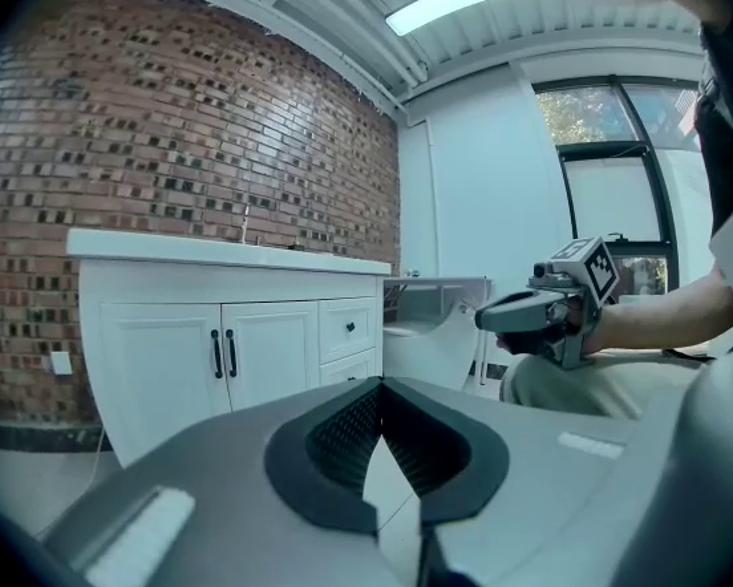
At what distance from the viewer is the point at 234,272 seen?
0.47m

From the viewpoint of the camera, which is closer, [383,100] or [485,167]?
[485,167]

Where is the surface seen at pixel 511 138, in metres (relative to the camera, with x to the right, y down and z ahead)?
(1.122, -1.211, 1.081)

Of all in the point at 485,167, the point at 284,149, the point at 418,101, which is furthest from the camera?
the point at 418,101

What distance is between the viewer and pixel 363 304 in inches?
32.35

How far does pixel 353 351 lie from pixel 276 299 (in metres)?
0.38

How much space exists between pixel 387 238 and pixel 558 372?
1.64m

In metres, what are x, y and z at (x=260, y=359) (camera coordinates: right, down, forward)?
(-0.300, 0.188, 0.530)

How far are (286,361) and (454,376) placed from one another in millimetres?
925

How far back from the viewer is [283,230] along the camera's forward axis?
3.381 ft

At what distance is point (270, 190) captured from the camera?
3.120 ft

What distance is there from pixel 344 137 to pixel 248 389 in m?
1.67

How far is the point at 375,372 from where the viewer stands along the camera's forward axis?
2.907 feet

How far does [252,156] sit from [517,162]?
5.802 ft

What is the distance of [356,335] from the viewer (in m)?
0.80

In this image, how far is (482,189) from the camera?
130.1cm

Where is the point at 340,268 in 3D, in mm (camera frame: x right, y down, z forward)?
(-89, -84, 679)

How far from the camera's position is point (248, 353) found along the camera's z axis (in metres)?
0.51

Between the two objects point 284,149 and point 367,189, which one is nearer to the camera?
point 284,149

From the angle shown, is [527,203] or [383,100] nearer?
[527,203]

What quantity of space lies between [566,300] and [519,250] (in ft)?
4.41

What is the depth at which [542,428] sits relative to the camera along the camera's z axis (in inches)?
1.62

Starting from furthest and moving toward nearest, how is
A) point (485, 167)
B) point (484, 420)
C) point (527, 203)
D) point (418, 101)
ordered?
point (418, 101) → point (485, 167) → point (527, 203) → point (484, 420)
